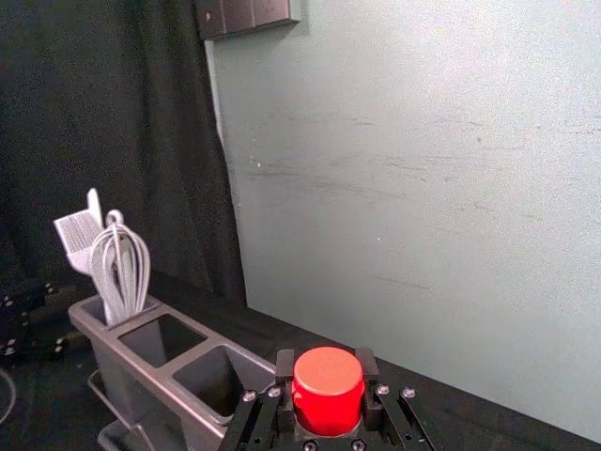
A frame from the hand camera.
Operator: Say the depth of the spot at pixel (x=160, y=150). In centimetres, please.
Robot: The depth is 88.8 cm.
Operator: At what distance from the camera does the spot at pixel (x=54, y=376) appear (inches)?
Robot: 19.1 in.
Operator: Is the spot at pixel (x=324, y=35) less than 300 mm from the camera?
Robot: No
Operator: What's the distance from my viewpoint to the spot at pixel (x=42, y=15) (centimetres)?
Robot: Looks like 69.0 cm.
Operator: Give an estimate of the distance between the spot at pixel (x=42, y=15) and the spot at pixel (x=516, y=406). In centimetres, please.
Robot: Around 117.1 cm.
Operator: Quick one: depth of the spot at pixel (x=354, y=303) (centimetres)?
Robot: It's 87.2 cm away.
